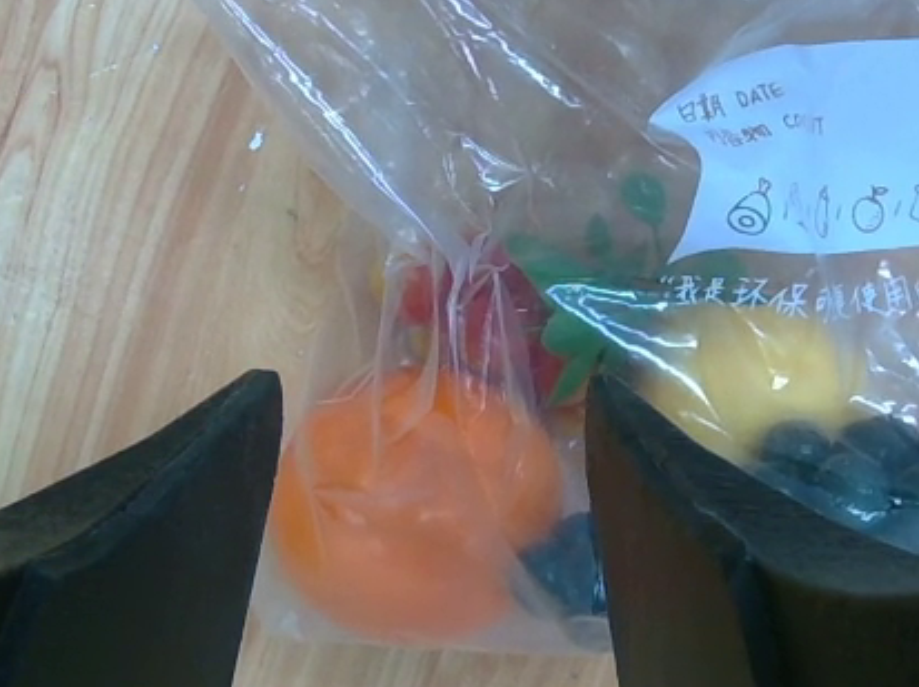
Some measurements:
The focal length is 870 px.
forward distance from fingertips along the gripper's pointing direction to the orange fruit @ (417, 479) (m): 0.021
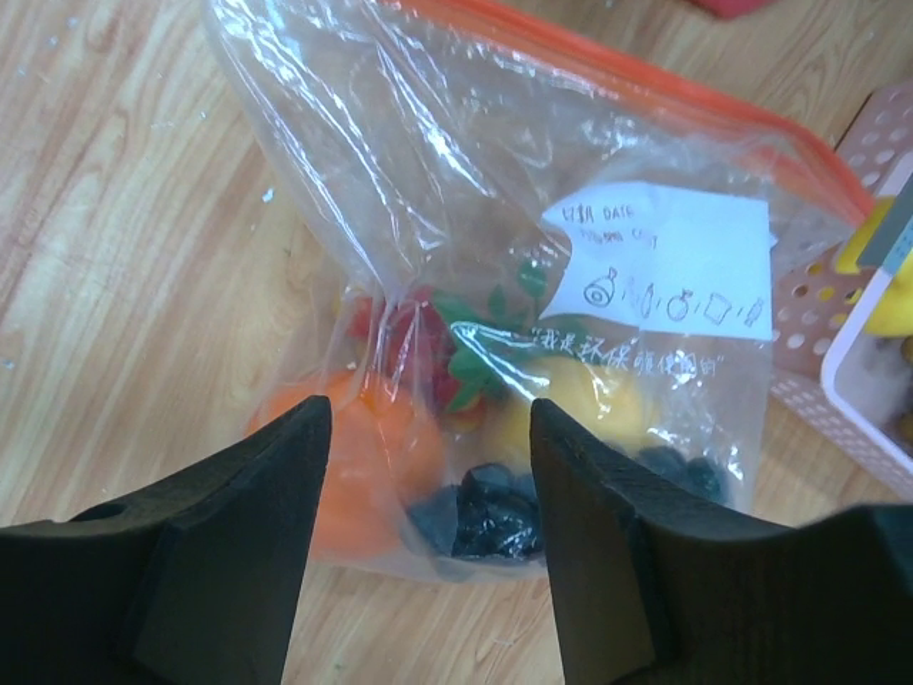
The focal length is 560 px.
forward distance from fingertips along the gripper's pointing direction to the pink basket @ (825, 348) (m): 0.089
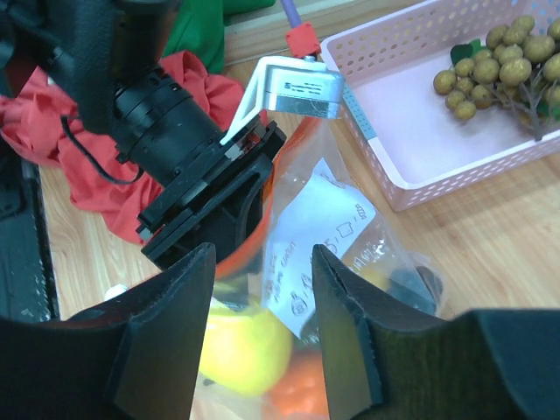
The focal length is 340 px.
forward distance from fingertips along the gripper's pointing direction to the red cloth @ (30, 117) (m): 0.286
